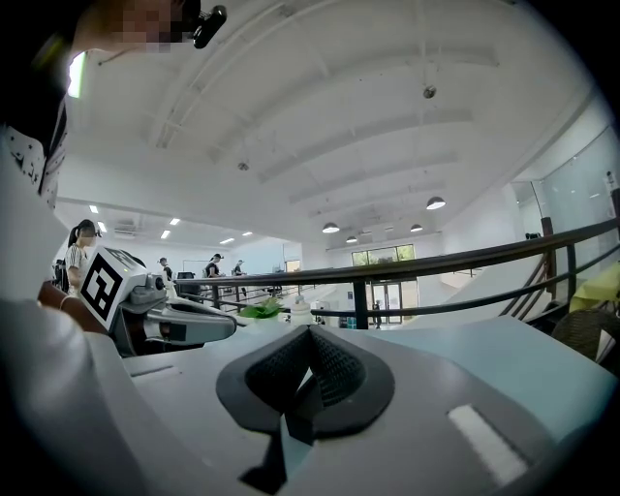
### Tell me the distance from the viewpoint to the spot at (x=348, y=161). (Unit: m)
~3.424 m

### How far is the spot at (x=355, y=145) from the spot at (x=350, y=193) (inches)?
~71.7 in

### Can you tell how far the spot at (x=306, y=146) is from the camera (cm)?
~292.3 cm

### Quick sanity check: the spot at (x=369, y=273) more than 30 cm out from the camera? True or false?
true

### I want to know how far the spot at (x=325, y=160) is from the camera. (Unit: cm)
~337.1 cm

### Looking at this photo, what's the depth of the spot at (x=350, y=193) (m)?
~4.634 m

